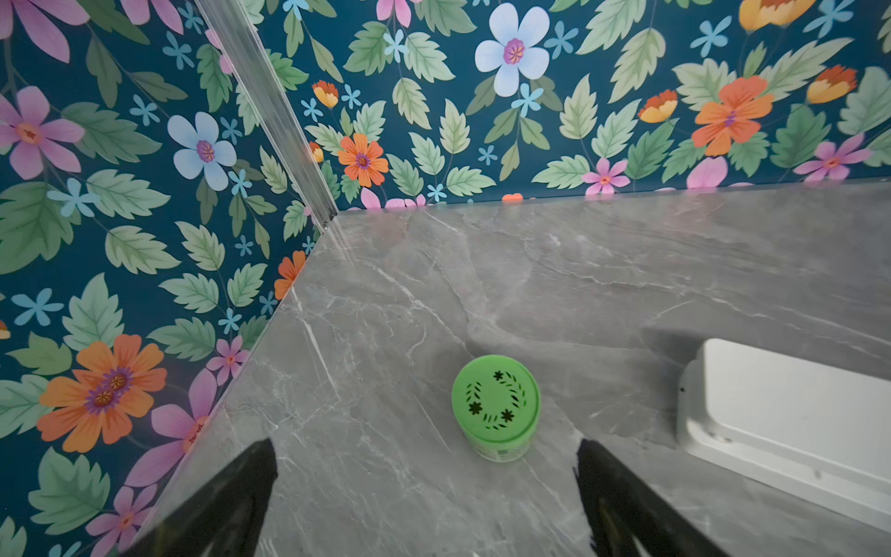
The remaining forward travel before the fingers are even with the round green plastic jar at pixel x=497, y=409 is 10.7 centimeters.
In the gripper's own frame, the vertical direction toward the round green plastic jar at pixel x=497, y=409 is down.
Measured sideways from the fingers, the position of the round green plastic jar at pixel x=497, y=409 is 4.9 centimeters right.
